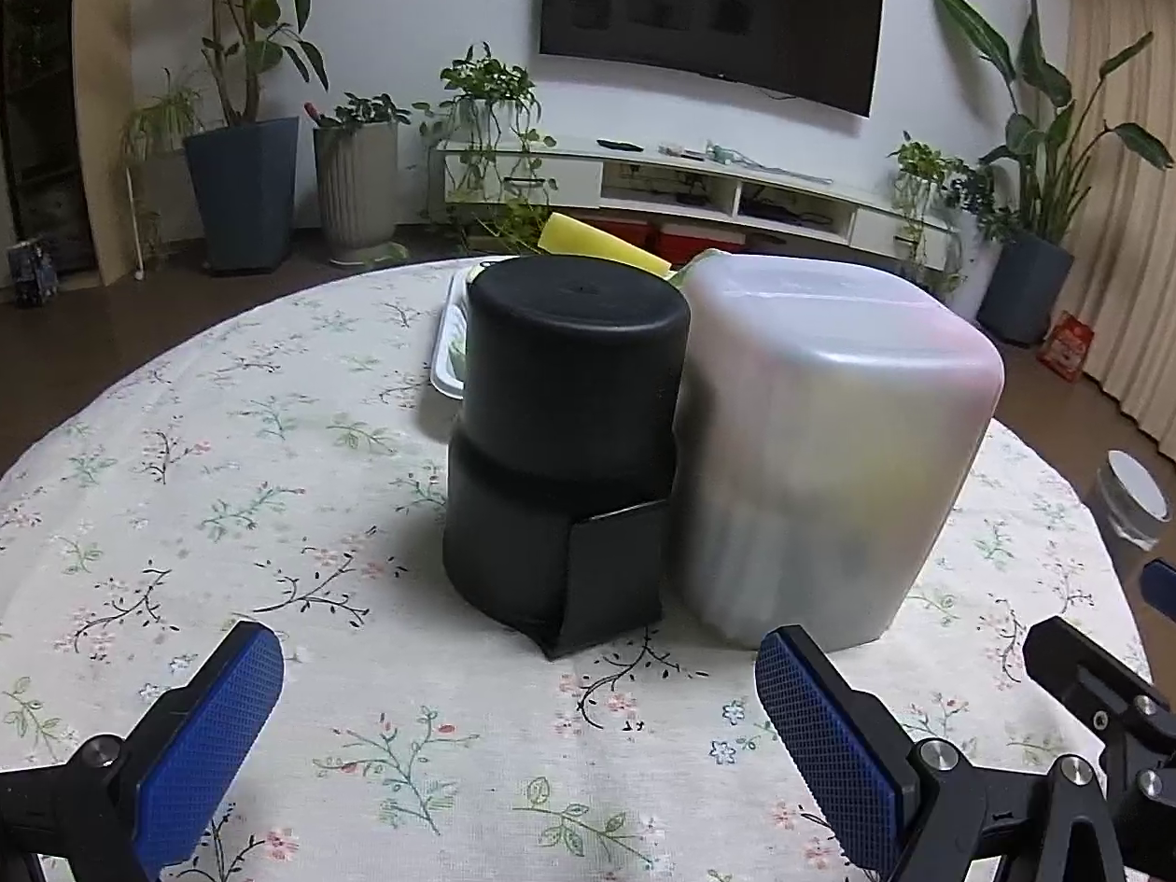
Q1. Which direction, right or left, gets the black container located at (559, 453) over to the frosted translucent bin located at (839, 402)?
A1. Right.

Q2. With the gripper fingers opening to 11 cm, is the black container located at (559, 453) narrow enough to fit between them?
A2. Yes.

